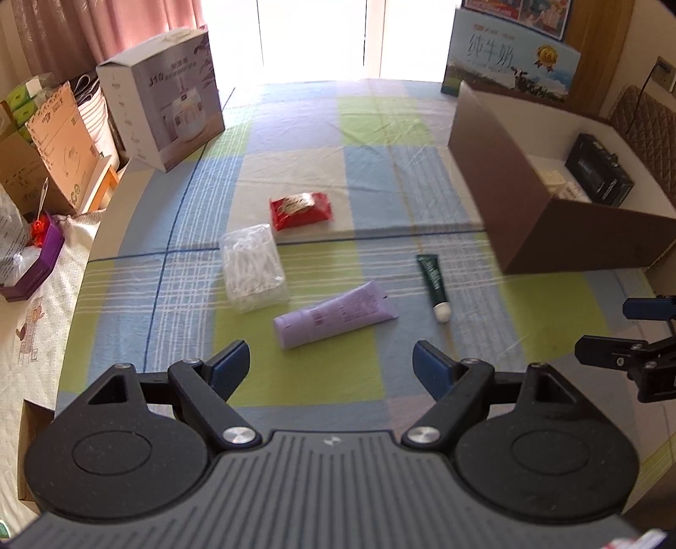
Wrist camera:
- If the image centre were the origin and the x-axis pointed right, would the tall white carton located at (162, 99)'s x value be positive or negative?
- negative
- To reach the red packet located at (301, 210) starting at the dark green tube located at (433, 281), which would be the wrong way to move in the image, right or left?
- right
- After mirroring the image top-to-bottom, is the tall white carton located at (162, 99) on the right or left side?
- left
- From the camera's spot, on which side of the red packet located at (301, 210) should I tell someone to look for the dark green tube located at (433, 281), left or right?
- right
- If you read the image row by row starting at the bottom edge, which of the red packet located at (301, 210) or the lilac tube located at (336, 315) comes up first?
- the lilac tube
